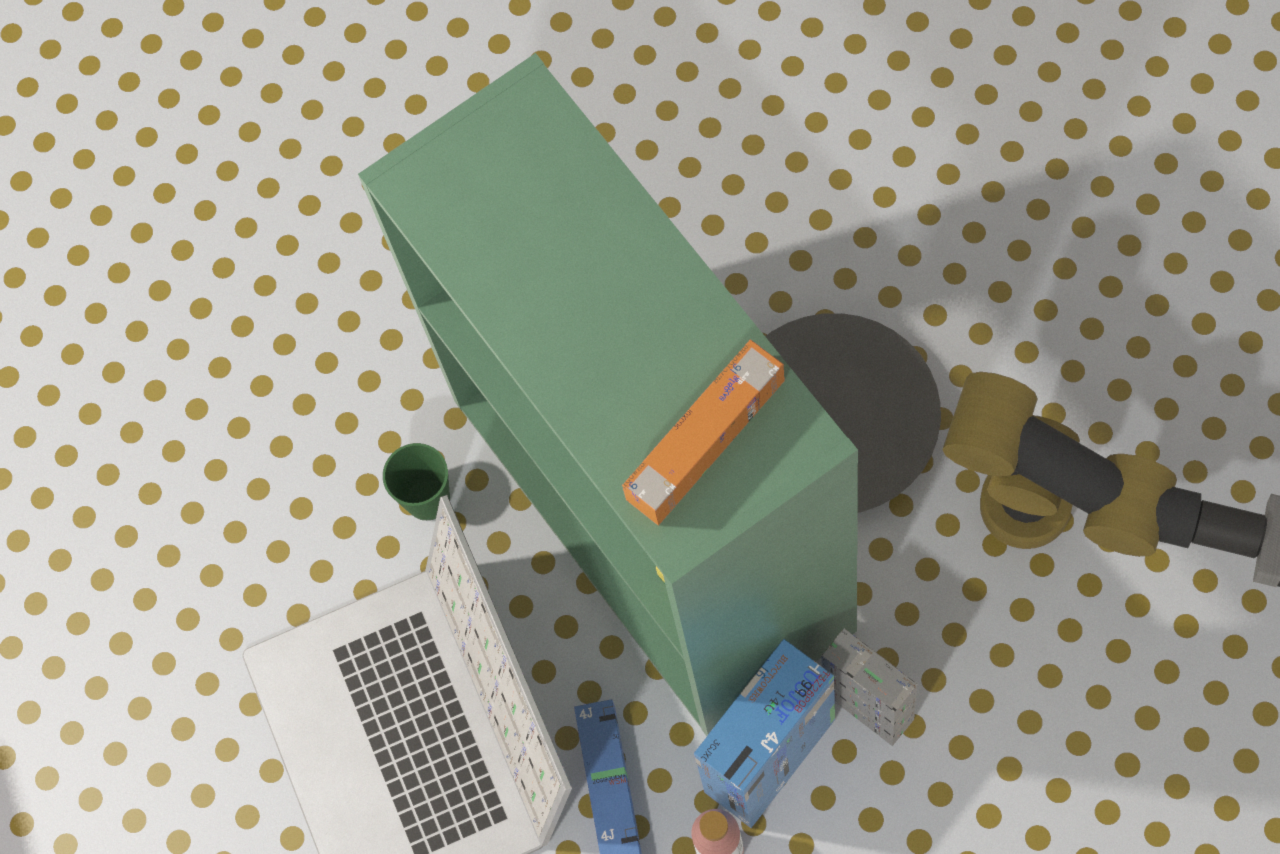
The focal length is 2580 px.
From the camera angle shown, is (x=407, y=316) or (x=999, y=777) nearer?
(x=999, y=777)

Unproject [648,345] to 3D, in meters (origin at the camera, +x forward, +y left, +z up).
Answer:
(2.386, -0.008, 0.075)

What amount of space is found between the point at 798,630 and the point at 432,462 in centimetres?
50.2

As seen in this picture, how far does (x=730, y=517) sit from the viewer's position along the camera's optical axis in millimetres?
2325

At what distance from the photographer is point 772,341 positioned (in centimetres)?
304.1

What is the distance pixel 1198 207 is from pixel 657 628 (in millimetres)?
822

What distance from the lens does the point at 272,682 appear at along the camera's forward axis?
295.9 cm

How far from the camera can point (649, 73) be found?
125.73 inches

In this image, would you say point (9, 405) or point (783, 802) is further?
point (9, 405)

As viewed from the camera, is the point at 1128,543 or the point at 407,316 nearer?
the point at 1128,543

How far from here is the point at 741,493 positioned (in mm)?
2332

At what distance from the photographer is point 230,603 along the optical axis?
3.007m

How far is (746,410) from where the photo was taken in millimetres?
2321

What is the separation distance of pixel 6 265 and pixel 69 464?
0.279 meters

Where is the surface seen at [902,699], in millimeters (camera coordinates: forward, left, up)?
(2736, -278, -289)

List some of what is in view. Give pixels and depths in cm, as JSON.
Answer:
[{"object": "bottle", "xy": [716, 833], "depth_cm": 272.5}, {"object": "cup", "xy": [417, 479], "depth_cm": 303.0}]

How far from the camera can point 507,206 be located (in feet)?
8.019

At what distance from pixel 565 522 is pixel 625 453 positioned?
0.650 m
